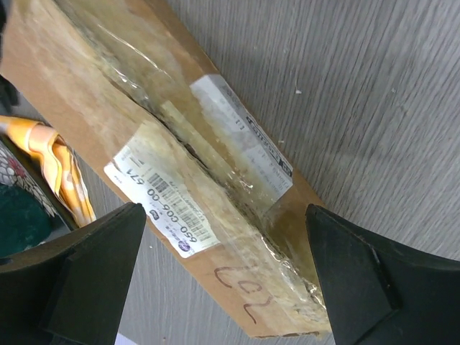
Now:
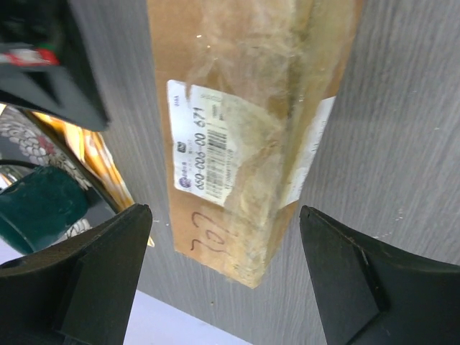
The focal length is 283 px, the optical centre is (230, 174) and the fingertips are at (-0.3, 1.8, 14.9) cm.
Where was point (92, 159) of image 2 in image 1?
[66, 193]
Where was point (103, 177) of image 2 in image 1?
[74, 210]
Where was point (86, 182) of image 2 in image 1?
[54, 210]
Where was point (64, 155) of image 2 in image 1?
[34, 182]
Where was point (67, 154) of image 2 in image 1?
[39, 183]
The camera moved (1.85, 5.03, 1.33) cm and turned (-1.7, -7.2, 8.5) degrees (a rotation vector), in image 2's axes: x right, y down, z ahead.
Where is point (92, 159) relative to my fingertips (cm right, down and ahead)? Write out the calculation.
Match in image 1: (66, 193)
Lens distortion: small
With the camera's turn undone = (66, 193) rotated by (1.7, 7.2, -8.5) degrees = (114, 204)
Disparity in y = 204 - 159 = 45 px
Pixels from centre = 204 - 174 = 30 px
Depth = (focal length * move down - pixels from centre * move ahead) / disparity = (283 * 5.03 - 30 * 1.33) / 45 = (1423.49 - 39.9) / 45 = 1383.59 / 45 = 30.7 cm
Right of the camera ~ -15.1 cm
Down from the camera ~ -1.5 cm
From the fingertips = (right, down, depth) - fingertips = (-15.1, -1.5, 30.7) - (-0.3, 1.8, 14.9) = (-14.8, -3.3, 15.8) cm
Would closing now pinch that exact spot? no
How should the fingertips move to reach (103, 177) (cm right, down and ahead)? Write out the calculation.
Match in image 1: (74, 210)
Lens distortion: small
With the camera's turn undone = (74, 210) rotated by (1.7, 7.2, -8.5) degrees = (124, 218)
Disparity in y = 218 - 177 = 41 px
Pixels from centre = 218 - 174 = 44 px
Depth = (focal length * move down - pixels from centre * move ahead) / disparity = (283 * 5.03 - 44 * 1.33) / 41 = (1423.49 - 58.52) / 41 = 1364.97 / 41 = 33.3 cm
Right of the camera ~ -15.1 cm
Down from the camera ~ 0.4 cm
From the fingertips = (right, down, depth) - fingertips = (-15.1, 0.4, 33.3) - (-0.3, 1.8, 14.9) = (-14.8, -1.4, 18.4) cm
Would closing now pinch that exact spot? no
